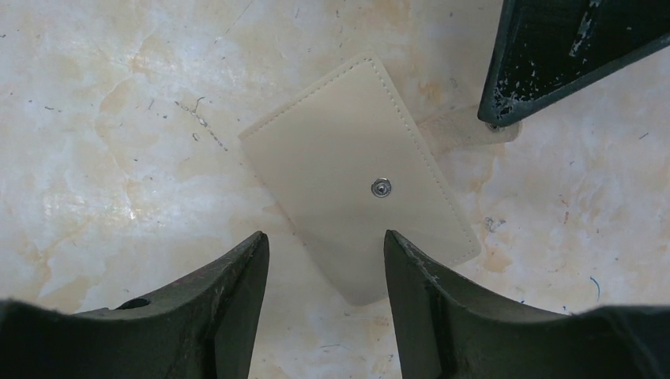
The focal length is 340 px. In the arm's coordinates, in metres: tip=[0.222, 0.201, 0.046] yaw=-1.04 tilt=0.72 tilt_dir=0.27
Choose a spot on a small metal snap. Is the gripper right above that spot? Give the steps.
Small metal snap: at (382, 185)
Where the gripper would land: (321, 231)
Error right in the image ≈ 0.024 m
Error up in the image ≈ 0.024 m
Image right, in the arm's axes = (cos(yaw), sin(yaw)) = (cos(-1.04), sin(-1.04)) = (0.506, -0.862)
Image up, in the arm's axes = (-sin(yaw), cos(yaw)) = (0.862, 0.506)
Move = error right × image right + error up × image up = 0.024 × (0.506, -0.862) + 0.024 × (0.862, 0.506) = (0.033, -0.009) m
New position = tip + move = (0.222, 0.201) + (0.033, -0.009) = (0.255, 0.192) m
Distance to move = √(0.033² + (-0.009)²) = 0.034 m
Lined up (within 0.02 m)? 0.034 ≥ 0.02, so no
